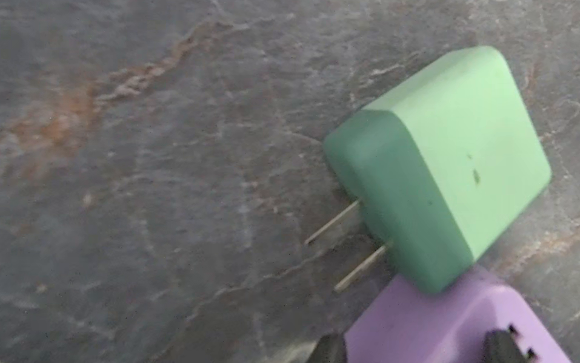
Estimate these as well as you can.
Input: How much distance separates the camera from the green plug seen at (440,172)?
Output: 8.6 centimetres
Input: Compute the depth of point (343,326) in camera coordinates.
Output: 12.0 centimetres
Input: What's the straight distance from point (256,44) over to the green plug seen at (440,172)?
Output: 5.3 centimetres
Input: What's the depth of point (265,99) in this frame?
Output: 10.6 centimetres
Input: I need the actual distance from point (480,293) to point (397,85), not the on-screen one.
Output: 5.5 centimetres
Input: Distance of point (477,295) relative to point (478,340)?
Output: 1.0 centimetres
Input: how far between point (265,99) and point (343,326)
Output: 6.2 centimetres
